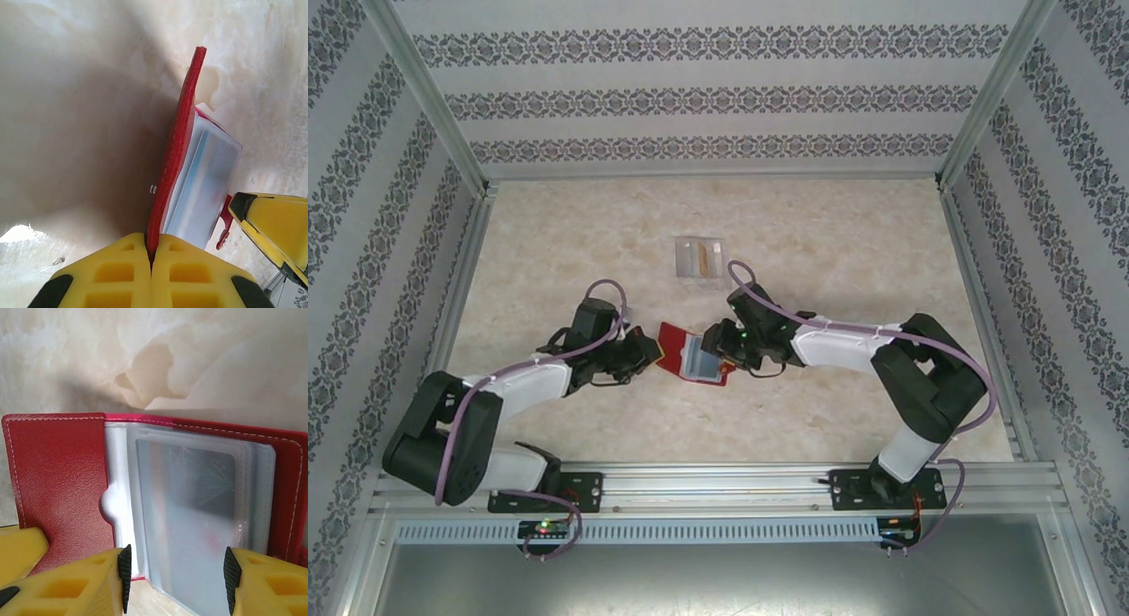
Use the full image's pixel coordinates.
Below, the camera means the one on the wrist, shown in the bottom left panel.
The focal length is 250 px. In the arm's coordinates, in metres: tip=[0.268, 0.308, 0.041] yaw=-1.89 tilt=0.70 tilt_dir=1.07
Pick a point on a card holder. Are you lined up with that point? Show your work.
Card holder: at (54, 475)
Going straight down, the gripper lands at: (207, 534)
Offset right in the picture ≈ -0.085 m
Offset up in the picture ≈ 0.013 m
Picture right, in the arm's axes = (cos(yaw), sin(yaw)) = (cos(-1.89), sin(-1.89)) = (-0.314, -0.949)
Picture up, in the arm's axes = (-sin(yaw), cos(yaw)) = (0.949, -0.314)
Move = offset right × picture right + offset up × picture up = -0.085 × (-0.314, -0.949) + 0.013 × (0.949, -0.314) = (0.039, 0.077) m
Goal = tip + move = (0.268, 0.308) + (0.039, 0.077) = (0.307, 0.385) m
Length of the move = √(0.039² + 0.077²) = 0.086 m
Lined up (within 0.02 m)? 0.086 ≥ 0.02, so no
